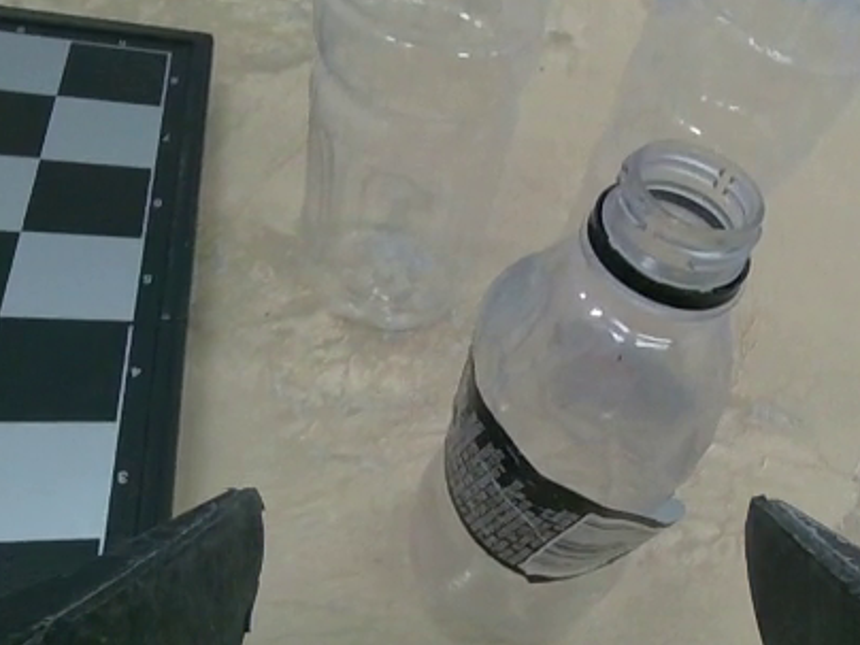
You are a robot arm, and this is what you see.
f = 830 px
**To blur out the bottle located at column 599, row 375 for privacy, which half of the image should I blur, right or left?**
right

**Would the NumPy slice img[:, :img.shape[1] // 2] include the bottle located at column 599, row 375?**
no

